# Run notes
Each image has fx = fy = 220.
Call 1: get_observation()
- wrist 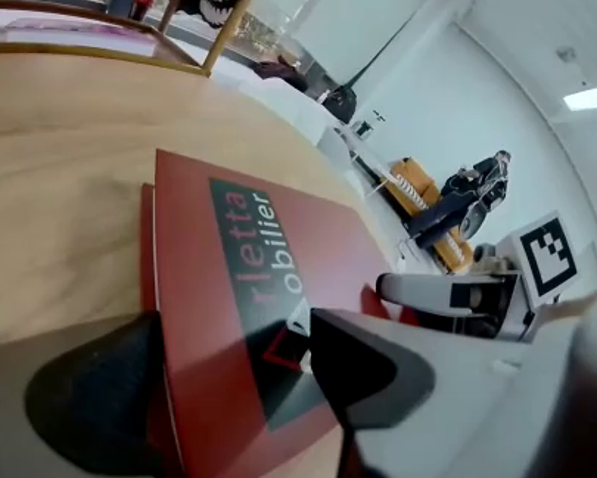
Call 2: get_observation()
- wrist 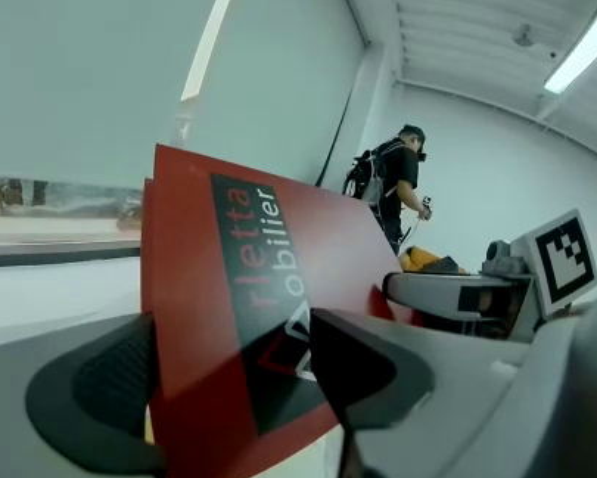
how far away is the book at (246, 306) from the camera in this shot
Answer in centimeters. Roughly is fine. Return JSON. {"result_cm": 10}
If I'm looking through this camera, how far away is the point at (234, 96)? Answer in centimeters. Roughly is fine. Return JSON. {"result_cm": 84}
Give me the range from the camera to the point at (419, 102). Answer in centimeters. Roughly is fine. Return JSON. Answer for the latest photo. {"result_cm": 268}
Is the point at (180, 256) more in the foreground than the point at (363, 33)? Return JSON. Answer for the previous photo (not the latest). {"result": true}
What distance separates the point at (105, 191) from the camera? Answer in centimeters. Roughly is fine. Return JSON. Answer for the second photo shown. {"result_cm": 64}
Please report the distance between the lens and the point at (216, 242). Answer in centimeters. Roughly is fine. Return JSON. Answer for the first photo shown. {"result_cm": 12}
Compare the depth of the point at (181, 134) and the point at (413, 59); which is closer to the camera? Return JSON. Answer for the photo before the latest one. {"result": "point at (181, 134)"}
